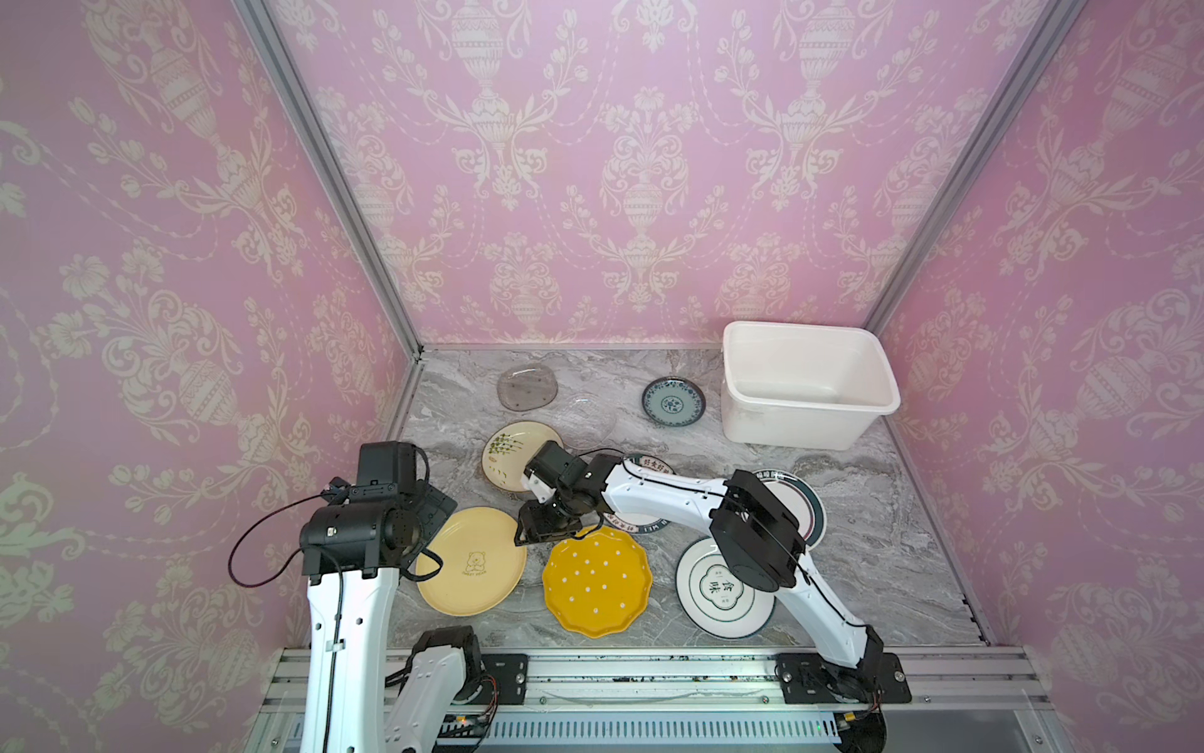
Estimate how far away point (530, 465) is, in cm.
74.4
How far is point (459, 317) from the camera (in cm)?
120.3
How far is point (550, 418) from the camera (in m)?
1.086
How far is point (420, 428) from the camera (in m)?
1.079
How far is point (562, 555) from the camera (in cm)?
87.6
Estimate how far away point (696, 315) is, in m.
1.204
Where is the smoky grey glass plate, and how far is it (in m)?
(523, 388), 1.151 m
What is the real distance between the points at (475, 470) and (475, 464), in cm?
1.5
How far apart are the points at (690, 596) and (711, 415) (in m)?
0.418
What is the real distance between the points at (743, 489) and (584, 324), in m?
0.733
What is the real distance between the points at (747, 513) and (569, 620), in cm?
39.4
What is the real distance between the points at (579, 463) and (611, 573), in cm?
25.0
